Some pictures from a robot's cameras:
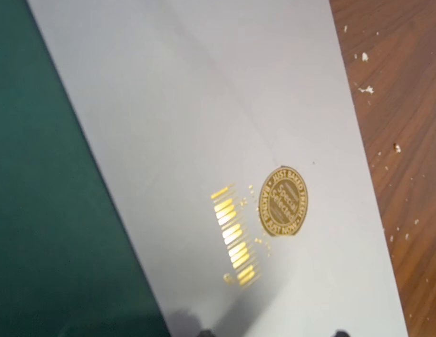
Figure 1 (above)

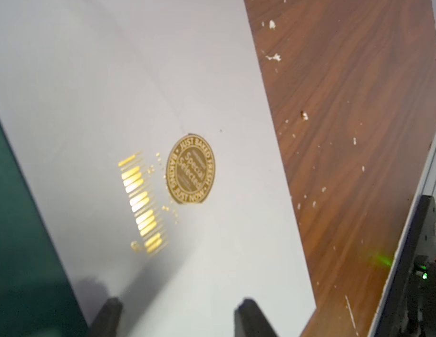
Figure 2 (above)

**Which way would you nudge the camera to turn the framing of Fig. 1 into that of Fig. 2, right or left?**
Right

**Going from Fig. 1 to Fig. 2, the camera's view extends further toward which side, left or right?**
Right

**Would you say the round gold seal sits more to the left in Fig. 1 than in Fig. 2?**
No

